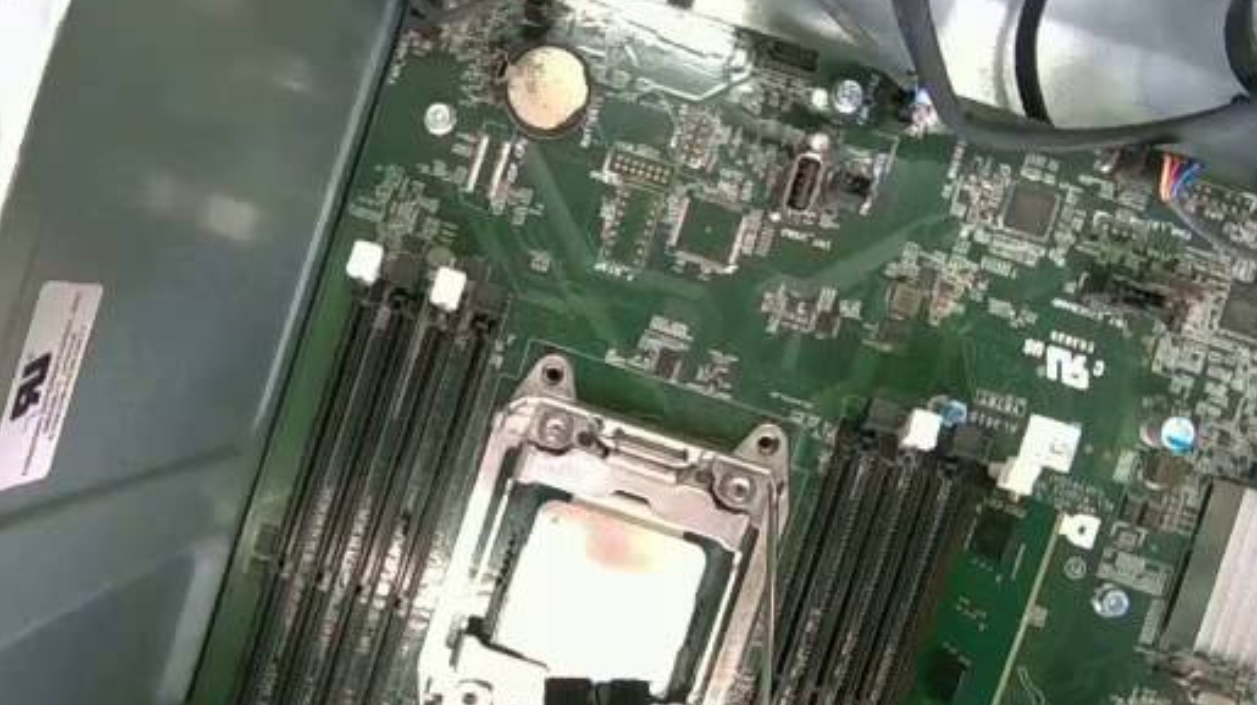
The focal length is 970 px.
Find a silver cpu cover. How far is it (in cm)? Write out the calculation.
Location: (613, 540)
Edges: (458, 540), (753, 627)
Size in the image = sqrt((753 - 458)**2 + (627 - 540)**2) = 308 px
True size ~ 7.6 cm
Depth = focal length * true size / size in the image = 970 * 7.6 / 308 = 23.9 cm
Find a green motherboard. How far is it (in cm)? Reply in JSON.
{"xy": [723, 218], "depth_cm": 24.0}
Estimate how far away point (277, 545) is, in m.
0.242
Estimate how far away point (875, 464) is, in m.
0.235
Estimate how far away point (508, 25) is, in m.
0.241
